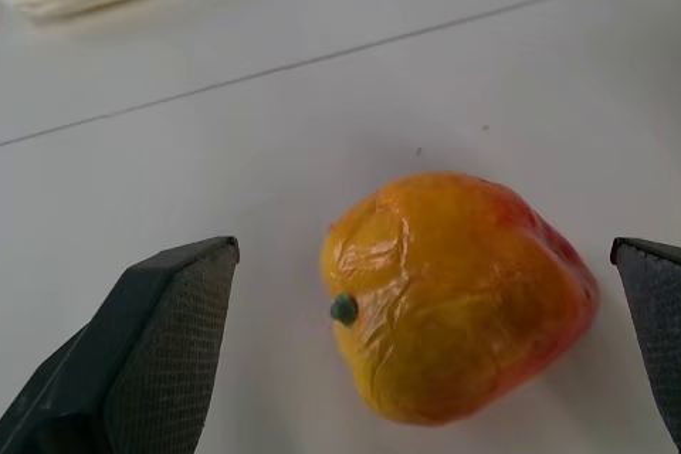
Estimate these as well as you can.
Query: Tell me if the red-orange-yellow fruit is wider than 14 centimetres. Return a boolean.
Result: false
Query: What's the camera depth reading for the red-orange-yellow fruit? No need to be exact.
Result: roughly 11 centimetres
